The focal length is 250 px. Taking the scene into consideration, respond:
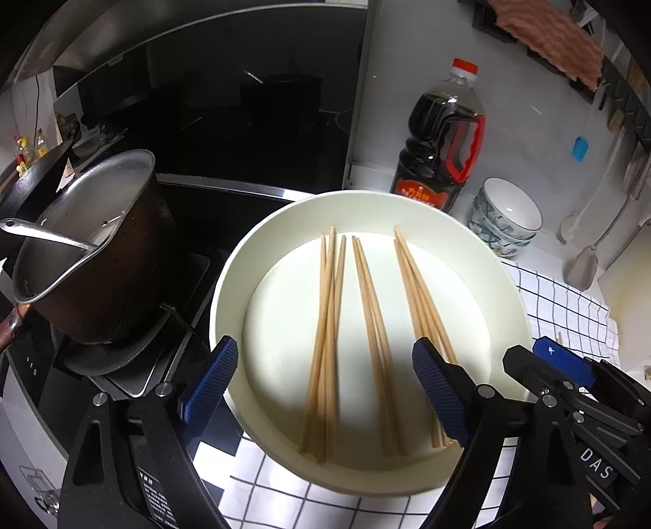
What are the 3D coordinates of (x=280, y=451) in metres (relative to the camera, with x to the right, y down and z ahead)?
(-0.029, 0.115, 0.129)

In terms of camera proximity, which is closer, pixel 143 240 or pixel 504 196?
pixel 143 240

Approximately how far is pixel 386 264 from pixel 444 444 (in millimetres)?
205

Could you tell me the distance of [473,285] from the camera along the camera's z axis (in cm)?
26.7

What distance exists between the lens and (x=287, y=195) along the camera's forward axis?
38.4 cm

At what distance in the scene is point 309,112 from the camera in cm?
27.8

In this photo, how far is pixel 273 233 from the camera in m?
0.24

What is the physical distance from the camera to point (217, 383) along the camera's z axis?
0.280 feet

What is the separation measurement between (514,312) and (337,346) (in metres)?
0.19

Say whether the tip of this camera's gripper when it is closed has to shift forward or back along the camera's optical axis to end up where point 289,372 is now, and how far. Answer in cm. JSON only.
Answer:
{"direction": "forward", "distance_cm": 7.3}

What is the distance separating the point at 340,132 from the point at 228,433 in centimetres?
36.2

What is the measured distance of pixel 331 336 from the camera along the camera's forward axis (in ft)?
0.74

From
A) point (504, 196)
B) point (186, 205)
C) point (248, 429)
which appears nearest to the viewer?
point (248, 429)

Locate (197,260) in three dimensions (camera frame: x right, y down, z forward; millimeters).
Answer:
(-163, -15, 290)

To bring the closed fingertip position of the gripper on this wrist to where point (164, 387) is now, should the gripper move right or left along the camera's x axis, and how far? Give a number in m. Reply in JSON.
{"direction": "left", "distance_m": 0.057}

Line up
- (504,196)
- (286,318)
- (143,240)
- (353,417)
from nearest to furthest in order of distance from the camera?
1. (143,240)
2. (353,417)
3. (286,318)
4. (504,196)

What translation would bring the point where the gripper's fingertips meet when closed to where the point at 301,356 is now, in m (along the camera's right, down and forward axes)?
(-0.021, 0.040, 0.083)

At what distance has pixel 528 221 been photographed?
281mm

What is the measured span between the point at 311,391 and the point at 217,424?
0.09 meters

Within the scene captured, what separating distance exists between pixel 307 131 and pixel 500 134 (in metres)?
0.31

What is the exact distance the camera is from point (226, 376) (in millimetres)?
95

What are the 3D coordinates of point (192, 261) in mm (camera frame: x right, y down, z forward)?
(-171, -14, 289)

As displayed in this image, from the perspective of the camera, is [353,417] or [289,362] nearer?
[353,417]

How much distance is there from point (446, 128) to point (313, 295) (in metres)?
0.25

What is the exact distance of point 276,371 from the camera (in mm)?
203

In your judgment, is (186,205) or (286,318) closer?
(286,318)

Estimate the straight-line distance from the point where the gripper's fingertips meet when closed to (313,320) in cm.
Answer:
10.8
